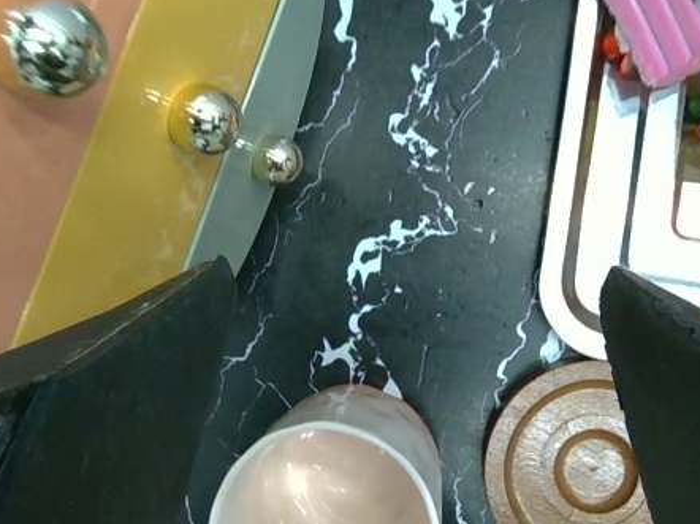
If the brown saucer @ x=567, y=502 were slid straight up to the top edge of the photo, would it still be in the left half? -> no
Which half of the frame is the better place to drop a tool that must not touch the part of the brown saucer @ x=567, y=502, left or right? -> left
